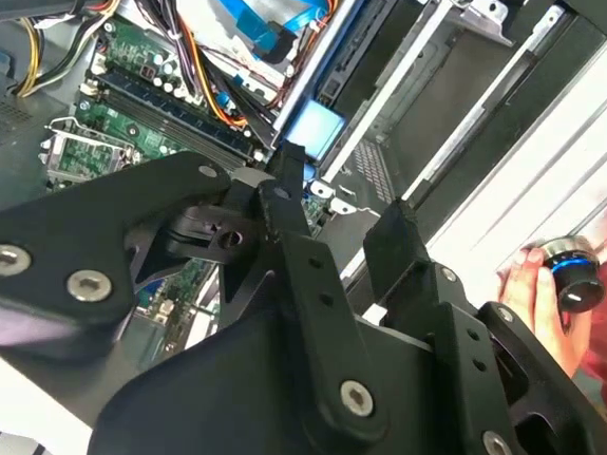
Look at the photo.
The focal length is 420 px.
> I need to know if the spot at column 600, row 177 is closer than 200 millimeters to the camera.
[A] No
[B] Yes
[A]
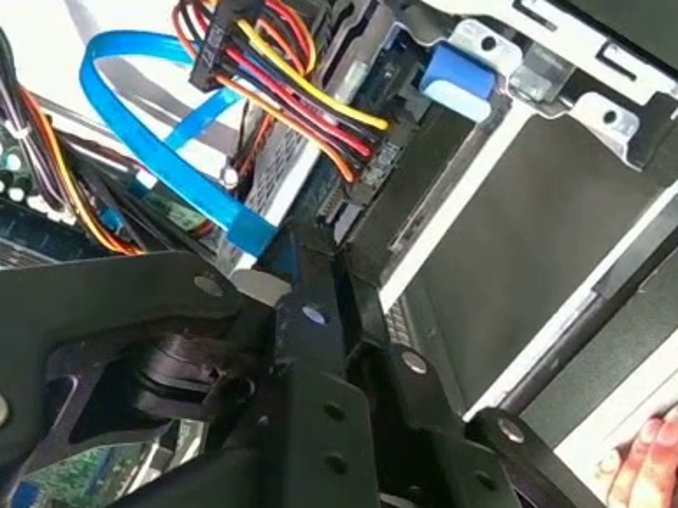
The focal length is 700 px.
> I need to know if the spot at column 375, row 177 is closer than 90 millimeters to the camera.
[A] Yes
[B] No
[B]
